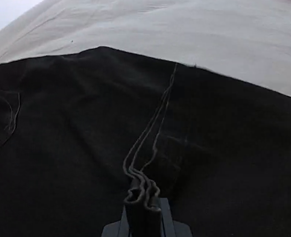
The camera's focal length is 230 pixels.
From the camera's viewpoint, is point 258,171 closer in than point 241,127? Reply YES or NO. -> YES
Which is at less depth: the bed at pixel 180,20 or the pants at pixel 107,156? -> the pants
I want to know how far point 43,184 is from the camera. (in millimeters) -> around 139 millimetres
